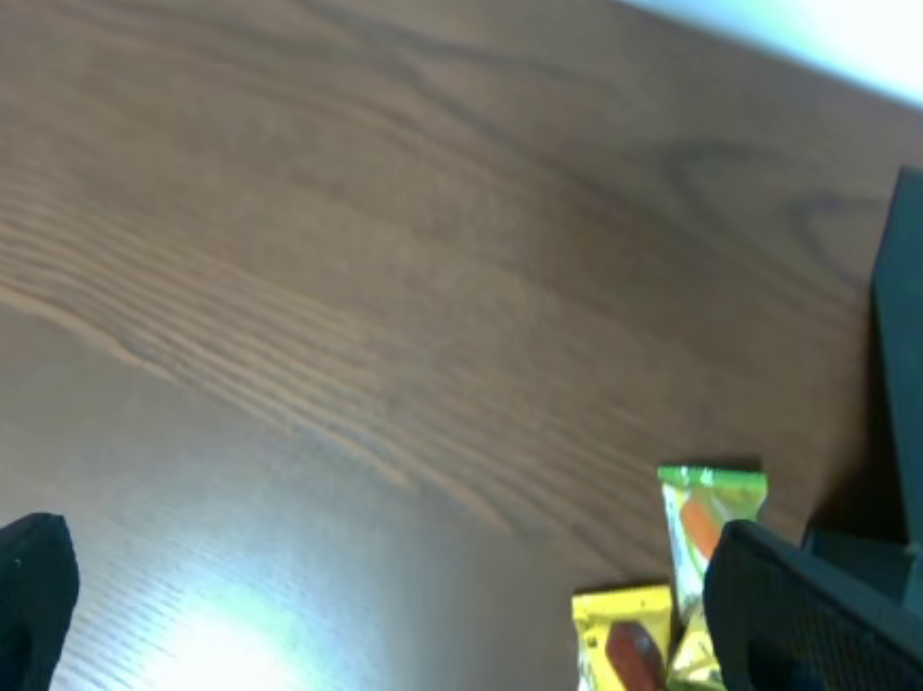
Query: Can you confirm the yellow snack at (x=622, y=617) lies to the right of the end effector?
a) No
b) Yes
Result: b)
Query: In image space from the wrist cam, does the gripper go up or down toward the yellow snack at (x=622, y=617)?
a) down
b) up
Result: a)
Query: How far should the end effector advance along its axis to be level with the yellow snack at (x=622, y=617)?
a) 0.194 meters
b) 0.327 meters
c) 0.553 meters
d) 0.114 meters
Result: a)
